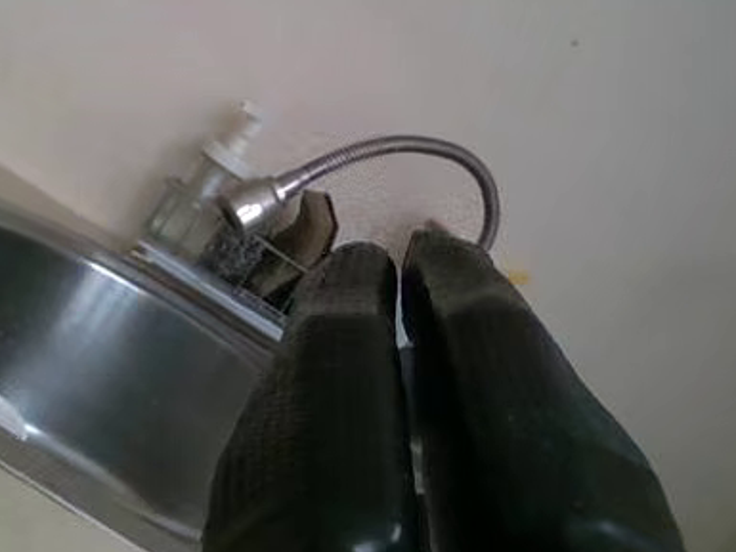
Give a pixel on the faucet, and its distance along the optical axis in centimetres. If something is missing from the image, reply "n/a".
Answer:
(377, 148), 58.9 centimetres
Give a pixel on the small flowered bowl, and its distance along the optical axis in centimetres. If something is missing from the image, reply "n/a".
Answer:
n/a
